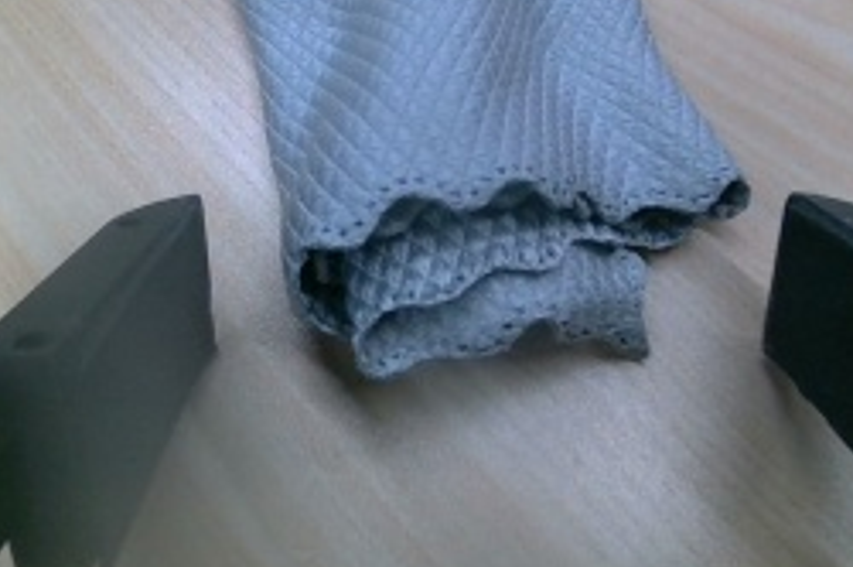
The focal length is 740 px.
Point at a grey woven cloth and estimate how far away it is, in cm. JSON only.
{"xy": [499, 155], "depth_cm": 9.0}
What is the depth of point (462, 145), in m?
0.090
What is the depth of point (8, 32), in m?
0.135
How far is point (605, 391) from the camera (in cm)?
10.2
